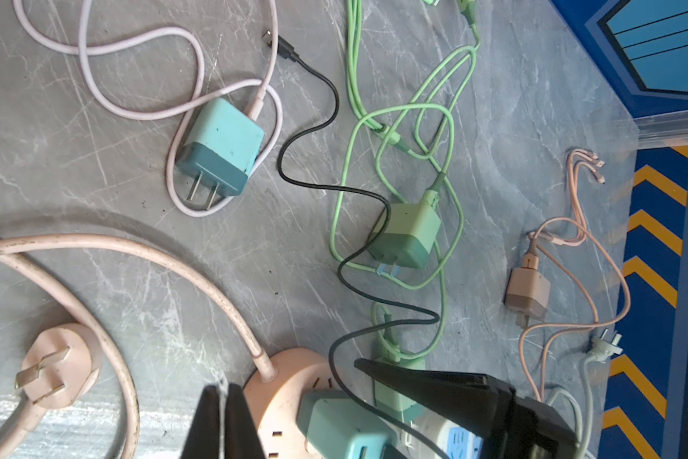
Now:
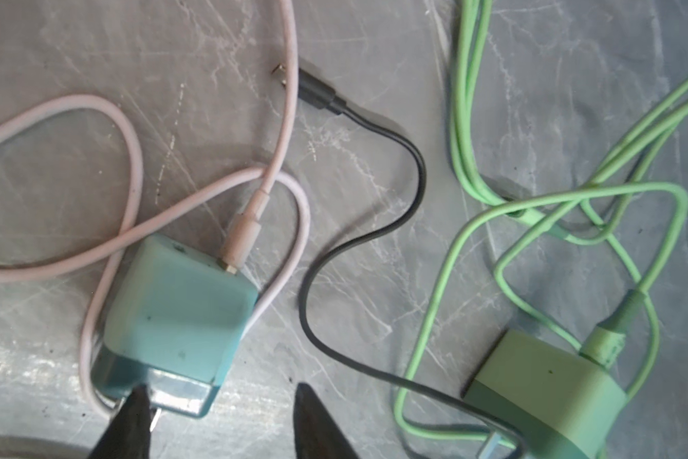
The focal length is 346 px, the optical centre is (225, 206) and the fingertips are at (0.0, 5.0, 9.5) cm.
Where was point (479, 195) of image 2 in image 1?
[364, 117]
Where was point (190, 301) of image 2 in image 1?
[235, 126]
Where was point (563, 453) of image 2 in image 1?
[413, 245]
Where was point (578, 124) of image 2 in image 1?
[409, 94]
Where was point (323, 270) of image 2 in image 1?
[289, 148]
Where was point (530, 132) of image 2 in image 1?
[386, 94]
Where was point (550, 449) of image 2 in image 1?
[407, 244]
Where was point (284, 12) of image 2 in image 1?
[271, 5]
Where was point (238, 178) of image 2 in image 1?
[249, 82]
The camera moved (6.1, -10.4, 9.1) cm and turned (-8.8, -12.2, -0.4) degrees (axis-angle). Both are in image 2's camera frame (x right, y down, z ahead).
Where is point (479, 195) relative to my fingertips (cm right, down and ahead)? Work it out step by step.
Match in image 1: (364, 117)
Lens distortion: small, but non-square pixels can throw off triangulation
Depth by eye ≈ 15.2 cm
Right of the camera = (x - centre x) · depth / focal length = (479 - 225) · 15.2 / 346 = 11.2 cm
Down from the camera = (y - centre y) · depth / focal length = (195 - 206) · 15.2 / 346 = -0.5 cm
Offset = (right, down, depth) - fingertips = (11.2, -0.5, 15.2) - (0.0, 5.0, 9.5) = (11.2, -5.5, 5.7) cm
Would closing now pinch that exact spot? no
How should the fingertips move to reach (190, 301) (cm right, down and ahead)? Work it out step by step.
Match in image 1: (235, 126)
Lens distortion: small
Without the rotation = (235, 126) rotated by (8.8, 12.2, 0.4) degrees = (314, 64)
Disparity in y = 64 - 301 = -237 px
Pixels from centre = 64 - 206 = -142 px
Depth = (focal length · move down - pixels from centre · move ahead) / disparity = (346 · (-10.4) - (-142) · 9.1) / (-237) = (-3598.4 - (-1292.2)) / (-237) = -2306.2 / (-237) = 9.7 cm
Right of the camera ≈ -1.0 cm
Down from the camera ≈ 2.5 cm
Offset = (right, down, depth) - fingertips = (-1.0, 2.5, 9.7) - (0.0, 5.0, 9.5) = (-1.0, -2.5, 0.2) cm
Would closing now pinch that exact spot? no
